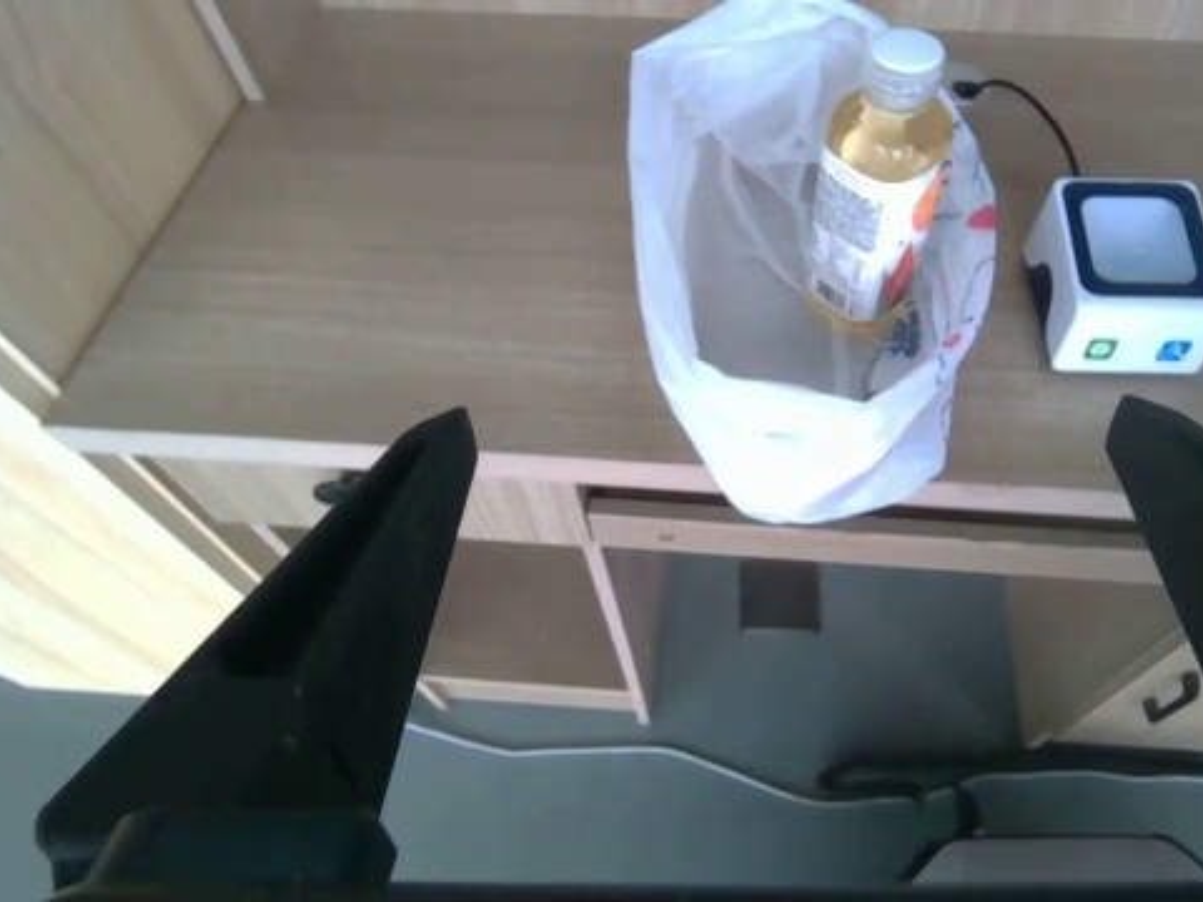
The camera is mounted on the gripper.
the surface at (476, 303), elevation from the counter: 0 mm
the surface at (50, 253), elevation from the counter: 50 mm
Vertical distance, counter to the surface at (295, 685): 335 mm
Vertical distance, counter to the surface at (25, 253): 61 mm
